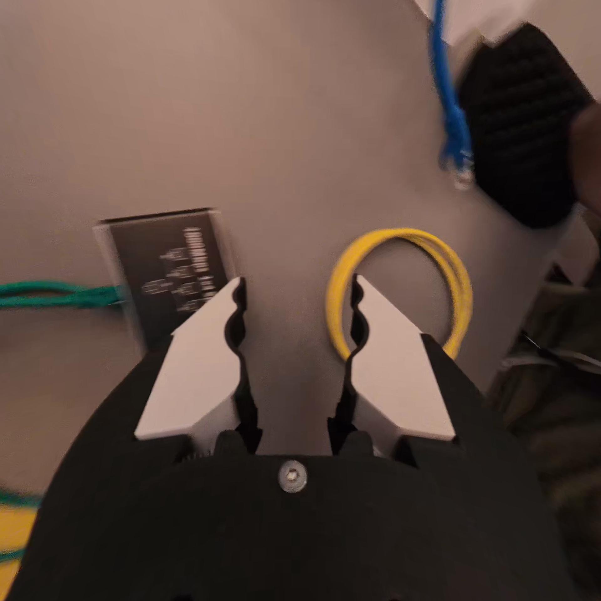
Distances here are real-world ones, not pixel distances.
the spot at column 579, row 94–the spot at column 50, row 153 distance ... 43.1 centimetres
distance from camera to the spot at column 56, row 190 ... 15.3 centimetres
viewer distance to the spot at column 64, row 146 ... 15.1 centimetres
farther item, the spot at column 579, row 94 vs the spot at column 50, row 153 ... the spot at column 579, row 94
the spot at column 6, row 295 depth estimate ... 15.4 centimetres
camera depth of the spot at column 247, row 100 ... 17.5 centimetres
